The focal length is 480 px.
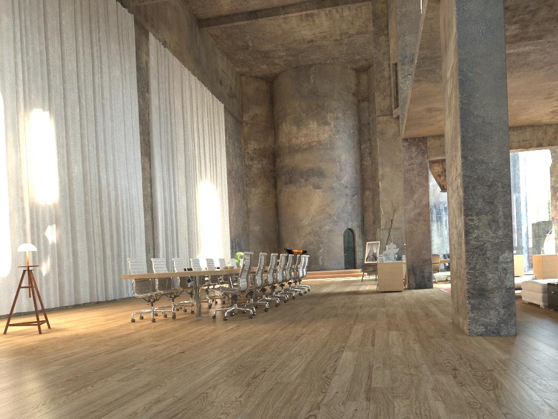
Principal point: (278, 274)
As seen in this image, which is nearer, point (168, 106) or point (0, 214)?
point (0, 214)

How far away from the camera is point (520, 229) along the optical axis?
1071 inches

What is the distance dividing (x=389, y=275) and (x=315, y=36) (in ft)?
52.6

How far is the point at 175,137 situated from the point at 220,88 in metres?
7.22

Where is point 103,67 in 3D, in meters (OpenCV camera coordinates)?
(-4.76, -5.60, 13.01)

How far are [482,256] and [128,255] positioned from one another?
1120cm

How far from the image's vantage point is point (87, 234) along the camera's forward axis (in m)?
12.0

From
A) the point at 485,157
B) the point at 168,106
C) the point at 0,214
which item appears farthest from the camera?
the point at 168,106

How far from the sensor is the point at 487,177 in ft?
15.4

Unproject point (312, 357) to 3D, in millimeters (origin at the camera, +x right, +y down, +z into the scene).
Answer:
(287, 708, 4101)

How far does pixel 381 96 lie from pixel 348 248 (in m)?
9.48

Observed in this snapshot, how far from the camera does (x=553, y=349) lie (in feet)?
12.8

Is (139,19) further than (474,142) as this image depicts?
Yes

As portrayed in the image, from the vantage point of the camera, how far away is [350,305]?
8.71 m

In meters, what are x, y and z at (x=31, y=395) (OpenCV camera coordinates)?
(-1.67, 0.82, 3.24)

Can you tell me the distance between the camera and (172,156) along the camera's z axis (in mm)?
17203

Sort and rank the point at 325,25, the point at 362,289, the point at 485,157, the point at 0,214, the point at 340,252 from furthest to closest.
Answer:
the point at 340,252 → the point at 325,25 → the point at 362,289 → the point at 0,214 → the point at 485,157

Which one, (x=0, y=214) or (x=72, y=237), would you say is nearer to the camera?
(x=0, y=214)

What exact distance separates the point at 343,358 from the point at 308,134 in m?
23.8

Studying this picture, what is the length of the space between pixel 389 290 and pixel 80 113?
881 cm

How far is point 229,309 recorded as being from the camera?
752 centimetres

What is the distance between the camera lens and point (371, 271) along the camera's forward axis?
57.8ft

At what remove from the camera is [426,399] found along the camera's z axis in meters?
2.73
